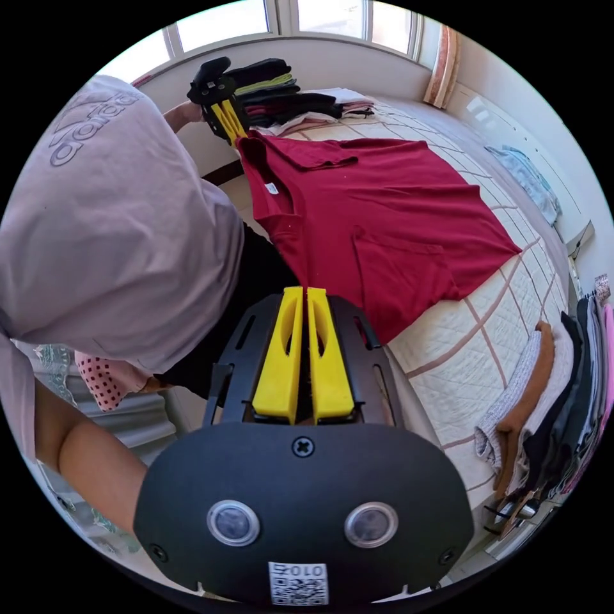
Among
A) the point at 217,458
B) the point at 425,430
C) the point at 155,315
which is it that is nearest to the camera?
the point at 217,458

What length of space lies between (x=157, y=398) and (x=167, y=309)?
2.672ft

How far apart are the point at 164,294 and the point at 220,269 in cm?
10.6

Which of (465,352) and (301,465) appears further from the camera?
(465,352)

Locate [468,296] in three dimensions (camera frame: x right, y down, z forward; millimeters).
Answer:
(311, -32, 262)

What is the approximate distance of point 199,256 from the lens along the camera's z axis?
246 millimetres

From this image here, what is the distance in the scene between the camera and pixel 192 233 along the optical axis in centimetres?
22.4

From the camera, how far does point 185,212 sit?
7.99 inches

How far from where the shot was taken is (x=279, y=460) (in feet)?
0.14

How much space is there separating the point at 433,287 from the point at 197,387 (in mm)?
459

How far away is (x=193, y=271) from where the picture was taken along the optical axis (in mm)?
242

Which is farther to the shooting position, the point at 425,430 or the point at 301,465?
the point at 425,430

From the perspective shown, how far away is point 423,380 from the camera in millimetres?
269

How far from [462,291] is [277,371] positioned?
351 mm

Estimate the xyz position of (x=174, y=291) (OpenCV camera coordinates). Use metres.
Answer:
(-0.195, -0.032, 0.221)

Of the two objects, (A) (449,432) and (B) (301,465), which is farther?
(A) (449,432)

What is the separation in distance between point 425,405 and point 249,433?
1.146ft

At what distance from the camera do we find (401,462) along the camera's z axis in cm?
4.0

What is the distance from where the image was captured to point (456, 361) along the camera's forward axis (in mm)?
239

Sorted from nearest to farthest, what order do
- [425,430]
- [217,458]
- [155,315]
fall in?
1. [217,458]
2. [155,315]
3. [425,430]

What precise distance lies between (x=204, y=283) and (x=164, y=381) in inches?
9.39

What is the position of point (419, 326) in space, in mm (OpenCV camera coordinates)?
(192, 23, 271)

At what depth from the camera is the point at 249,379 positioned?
70 millimetres
